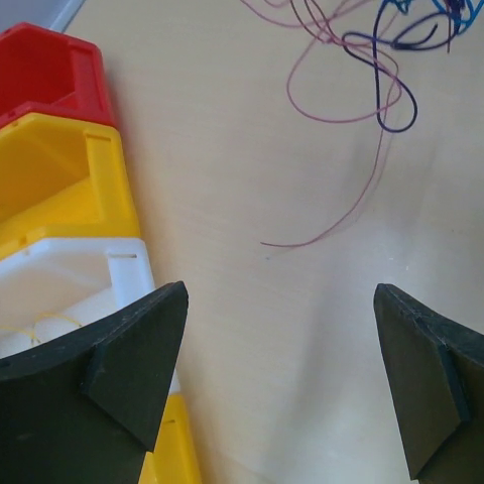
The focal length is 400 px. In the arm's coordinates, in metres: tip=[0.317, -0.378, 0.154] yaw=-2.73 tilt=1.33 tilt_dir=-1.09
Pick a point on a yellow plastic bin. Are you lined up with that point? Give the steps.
Yellow plastic bin: pixel (48, 173)
Where the gripper would land if lowered vertically: (341, 350)
Gap right in the image ≈ -0.256 m
Gap up in the image ≈ 0.166 m
Image right, in the arm's axes = (cos(yaw), sin(yaw)) = (cos(-2.73), sin(-2.73)) = (-0.916, -0.400)
Image up, in the arm's axes = (-sin(yaw), cos(yaw)) = (0.400, -0.916)
Move = gap right × image right + gap up × image up = -0.256 × (-0.916, -0.400) + 0.166 × (0.400, -0.916) = (0.301, -0.050) m
Goal = tip + move = (0.317, -0.378) + (0.301, -0.050) = (0.618, -0.428) m
Distance to move = √(0.301² + (-0.050)²) = 0.305 m
Lined up (within 0.02 m)? 0.305 ≥ 0.02, so no
